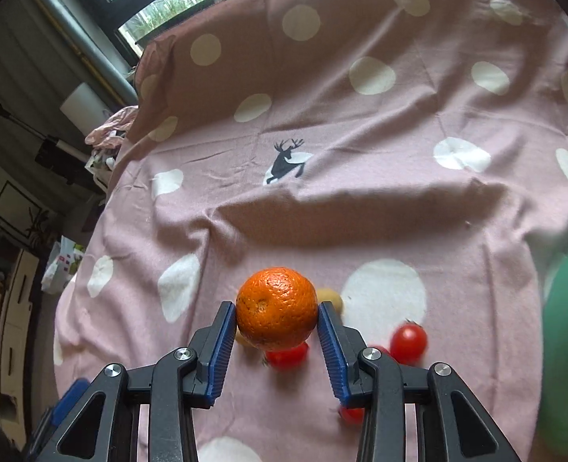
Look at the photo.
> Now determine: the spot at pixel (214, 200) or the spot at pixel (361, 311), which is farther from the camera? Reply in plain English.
Seen from the camera, of the spot at pixel (214, 200) and the spot at pixel (361, 311) the further one is the spot at pixel (214, 200).
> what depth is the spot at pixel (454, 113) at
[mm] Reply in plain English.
The depth of the spot at pixel (454, 113) is 232 mm.
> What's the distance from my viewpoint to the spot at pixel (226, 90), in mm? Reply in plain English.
The distance from the camera to the spot at pixel (226, 90) comes out to 394 mm.
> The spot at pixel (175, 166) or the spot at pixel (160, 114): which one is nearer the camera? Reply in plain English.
Of the spot at pixel (175, 166) and the spot at pixel (160, 114), the one in front from the camera's view is the spot at pixel (175, 166).
